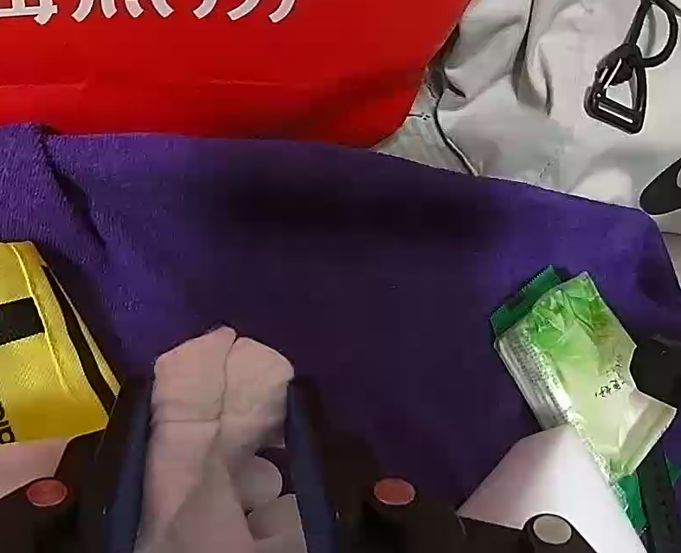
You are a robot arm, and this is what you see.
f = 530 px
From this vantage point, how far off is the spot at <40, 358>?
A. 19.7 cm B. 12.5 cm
B

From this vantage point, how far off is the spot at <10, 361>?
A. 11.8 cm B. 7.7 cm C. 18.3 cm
A

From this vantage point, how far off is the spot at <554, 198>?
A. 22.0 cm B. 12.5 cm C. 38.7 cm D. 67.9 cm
A

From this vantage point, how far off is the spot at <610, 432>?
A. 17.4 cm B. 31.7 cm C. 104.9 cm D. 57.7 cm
A

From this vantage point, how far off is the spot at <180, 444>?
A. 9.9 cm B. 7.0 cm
A

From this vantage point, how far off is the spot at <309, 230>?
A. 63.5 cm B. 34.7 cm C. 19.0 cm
C

